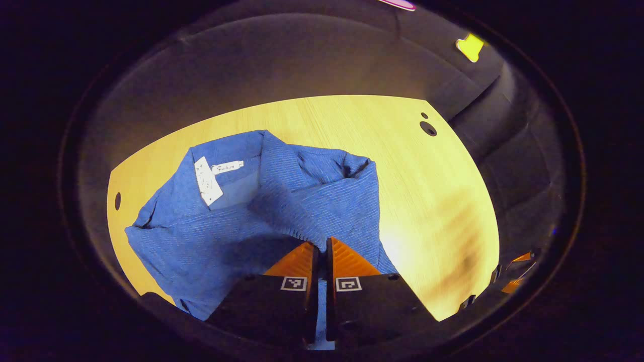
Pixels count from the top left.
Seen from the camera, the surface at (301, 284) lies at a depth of three inches.
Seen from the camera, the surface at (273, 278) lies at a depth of three inches.
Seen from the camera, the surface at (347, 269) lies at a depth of four inches.
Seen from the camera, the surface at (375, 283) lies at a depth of three inches.
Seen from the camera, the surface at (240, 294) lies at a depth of two inches.
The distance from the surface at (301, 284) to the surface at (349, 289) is one inch.
